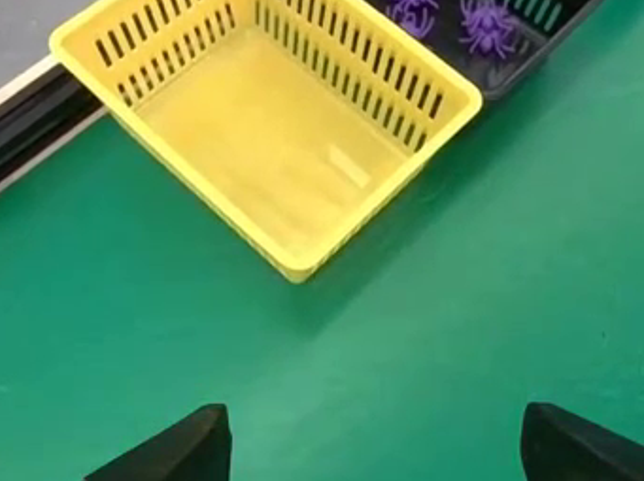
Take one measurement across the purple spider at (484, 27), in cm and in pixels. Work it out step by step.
Physical size ≈ 2.9 cm
Edges: (463, 27), (518, 27)
Apparent size = 518 - 463 = 55 px
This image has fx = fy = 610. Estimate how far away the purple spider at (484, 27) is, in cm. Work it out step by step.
Distance from the camera = focal length * physical size / apparent size = 610 * 2.9 / 55 = 32.2 cm
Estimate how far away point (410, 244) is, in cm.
29.2
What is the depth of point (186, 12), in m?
0.281
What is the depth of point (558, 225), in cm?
29.7
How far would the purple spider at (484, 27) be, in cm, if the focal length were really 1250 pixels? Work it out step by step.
Distance from the camera = focal length * physical size / apparent size = 1250 * 2.9 / 55 = 65.9 cm
